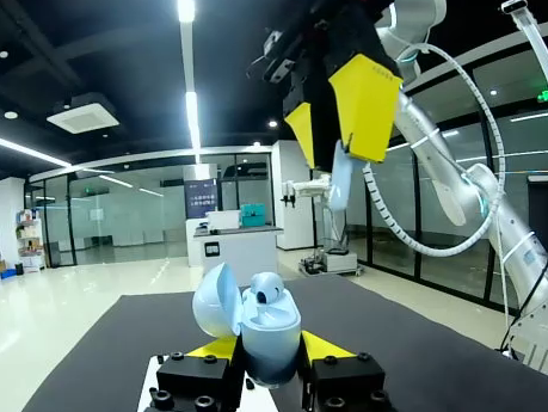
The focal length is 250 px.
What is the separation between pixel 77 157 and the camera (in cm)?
426.9

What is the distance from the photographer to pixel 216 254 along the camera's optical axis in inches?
97.14

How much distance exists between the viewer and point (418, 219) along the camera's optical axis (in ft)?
8.48

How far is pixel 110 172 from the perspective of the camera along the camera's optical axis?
15.762 feet

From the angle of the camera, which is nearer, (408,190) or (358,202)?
(408,190)

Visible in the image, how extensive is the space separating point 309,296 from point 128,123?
4485mm

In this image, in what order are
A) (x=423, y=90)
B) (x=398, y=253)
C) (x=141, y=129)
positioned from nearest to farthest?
(x=423, y=90), (x=398, y=253), (x=141, y=129)

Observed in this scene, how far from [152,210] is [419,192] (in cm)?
486.9

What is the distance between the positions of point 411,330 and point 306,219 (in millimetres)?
4487

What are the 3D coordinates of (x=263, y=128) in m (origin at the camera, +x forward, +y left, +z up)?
(4.941, 0.219, 1.580)

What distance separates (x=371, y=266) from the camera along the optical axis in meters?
3.28

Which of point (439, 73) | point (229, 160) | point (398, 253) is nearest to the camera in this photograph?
point (439, 73)

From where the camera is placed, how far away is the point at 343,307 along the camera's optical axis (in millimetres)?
497

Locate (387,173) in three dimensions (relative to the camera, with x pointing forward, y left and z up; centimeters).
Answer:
(316.0, -152.5, 47.2)

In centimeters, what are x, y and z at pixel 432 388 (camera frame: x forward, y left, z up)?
(19.3, -19.0, -20.8)

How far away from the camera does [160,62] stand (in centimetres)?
248.6

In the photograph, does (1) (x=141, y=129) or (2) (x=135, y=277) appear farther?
(1) (x=141, y=129)

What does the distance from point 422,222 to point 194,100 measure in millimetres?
3267

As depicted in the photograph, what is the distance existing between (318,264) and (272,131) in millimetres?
3141

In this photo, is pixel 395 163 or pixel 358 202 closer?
pixel 395 163

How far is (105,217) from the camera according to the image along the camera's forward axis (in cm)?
461.5

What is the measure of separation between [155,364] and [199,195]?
171.39 inches

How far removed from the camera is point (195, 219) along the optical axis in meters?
3.95
